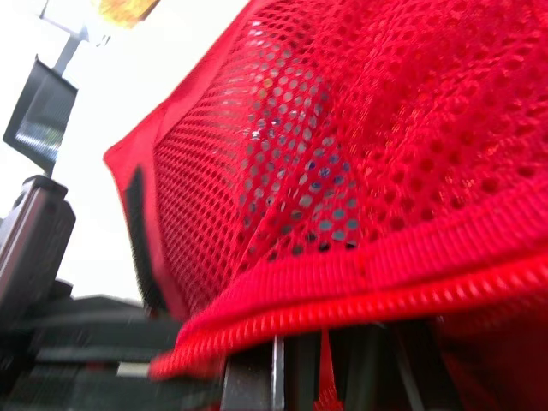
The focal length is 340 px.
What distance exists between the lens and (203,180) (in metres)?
0.123

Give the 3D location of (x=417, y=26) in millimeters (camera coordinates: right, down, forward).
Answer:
(38, -47, 87)

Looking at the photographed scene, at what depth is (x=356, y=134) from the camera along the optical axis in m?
0.089

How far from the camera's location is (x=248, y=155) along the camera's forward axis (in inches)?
4.13

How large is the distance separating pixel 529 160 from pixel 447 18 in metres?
0.043

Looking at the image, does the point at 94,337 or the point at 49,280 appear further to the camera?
the point at 49,280

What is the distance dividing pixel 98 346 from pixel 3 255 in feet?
0.162

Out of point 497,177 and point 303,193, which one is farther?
point 303,193

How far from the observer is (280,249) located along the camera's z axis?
78 mm

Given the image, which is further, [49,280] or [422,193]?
[49,280]

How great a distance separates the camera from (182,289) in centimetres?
11.4

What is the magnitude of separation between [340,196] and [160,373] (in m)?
0.056

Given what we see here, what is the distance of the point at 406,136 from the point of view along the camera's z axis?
80 mm

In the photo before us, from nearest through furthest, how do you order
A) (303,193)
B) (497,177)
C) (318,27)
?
(497,177), (303,193), (318,27)

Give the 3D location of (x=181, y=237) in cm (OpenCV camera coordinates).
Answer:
(-3.4, 1.2, 12.2)

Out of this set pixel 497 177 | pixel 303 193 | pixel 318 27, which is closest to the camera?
pixel 497 177

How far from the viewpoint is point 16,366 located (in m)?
0.087

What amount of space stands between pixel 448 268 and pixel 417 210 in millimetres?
16

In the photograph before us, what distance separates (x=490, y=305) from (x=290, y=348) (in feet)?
0.125

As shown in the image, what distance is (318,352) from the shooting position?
6.1 cm

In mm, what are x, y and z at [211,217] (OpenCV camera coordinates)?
(-21, 4, 110)

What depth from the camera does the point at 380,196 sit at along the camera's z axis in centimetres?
7.7

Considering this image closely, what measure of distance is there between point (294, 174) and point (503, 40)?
0.185 ft
